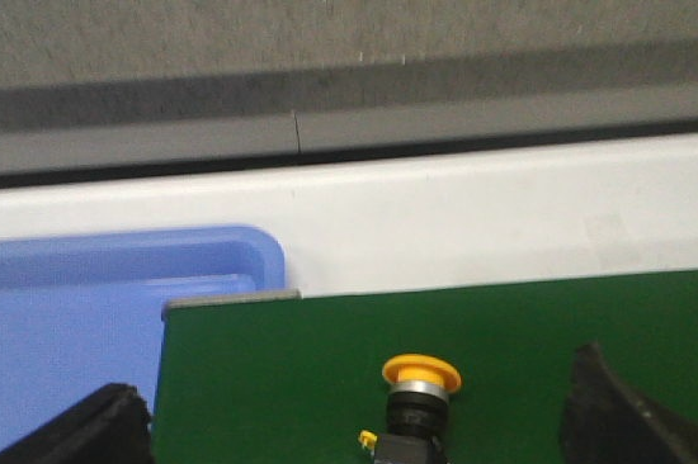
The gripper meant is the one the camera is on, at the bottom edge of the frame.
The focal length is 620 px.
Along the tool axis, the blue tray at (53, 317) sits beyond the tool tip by 284mm.
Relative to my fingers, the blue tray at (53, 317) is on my left.
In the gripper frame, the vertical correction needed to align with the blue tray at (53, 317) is 97mm down.
